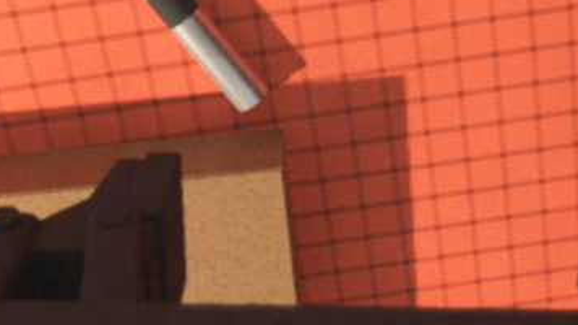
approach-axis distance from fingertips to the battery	0.108 metres
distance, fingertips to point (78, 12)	0.141 metres
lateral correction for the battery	left
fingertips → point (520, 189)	0.149 metres
